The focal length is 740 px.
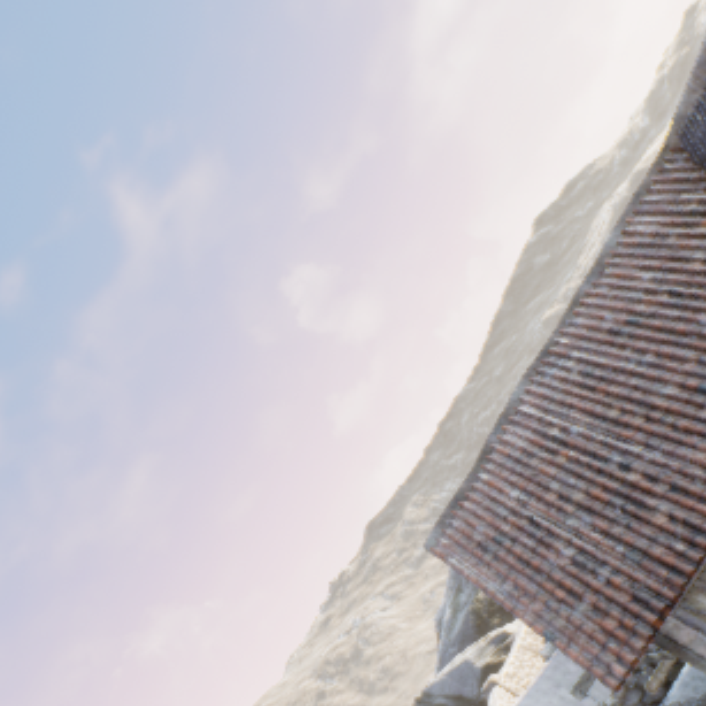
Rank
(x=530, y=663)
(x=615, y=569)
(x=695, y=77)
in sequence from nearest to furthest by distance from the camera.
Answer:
(x=615, y=569) → (x=695, y=77) → (x=530, y=663)

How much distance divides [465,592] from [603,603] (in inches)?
882

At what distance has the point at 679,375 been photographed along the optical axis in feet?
36.6

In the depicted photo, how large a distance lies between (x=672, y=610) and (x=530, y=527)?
2511 millimetres

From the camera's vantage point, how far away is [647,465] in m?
10.7

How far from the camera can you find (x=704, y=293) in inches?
454

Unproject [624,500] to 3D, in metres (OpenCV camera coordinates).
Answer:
(3.64, 2.15, 10.70)

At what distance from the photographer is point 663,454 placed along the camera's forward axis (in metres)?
10.6

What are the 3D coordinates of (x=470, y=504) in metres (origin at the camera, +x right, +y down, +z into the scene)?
(1.91, 2.71, 12.86)

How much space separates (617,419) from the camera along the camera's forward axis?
11.4 m

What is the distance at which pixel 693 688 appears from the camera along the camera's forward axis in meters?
14.4

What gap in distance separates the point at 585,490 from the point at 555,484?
605 mm

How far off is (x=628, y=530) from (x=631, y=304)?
380 cm

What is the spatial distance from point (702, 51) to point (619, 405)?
4.74m

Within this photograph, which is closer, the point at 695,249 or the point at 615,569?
the point at 615,569

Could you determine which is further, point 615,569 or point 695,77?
point 695,77

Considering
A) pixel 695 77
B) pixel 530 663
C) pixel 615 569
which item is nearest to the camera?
pixel 615 569

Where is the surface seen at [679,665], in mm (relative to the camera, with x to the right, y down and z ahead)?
(6263, 6269, 14916)

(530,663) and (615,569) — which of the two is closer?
(615,569)

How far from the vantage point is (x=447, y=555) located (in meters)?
12.6

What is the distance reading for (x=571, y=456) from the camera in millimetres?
11720

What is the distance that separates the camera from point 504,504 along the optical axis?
1224 centimetres

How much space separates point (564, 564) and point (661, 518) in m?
1.45
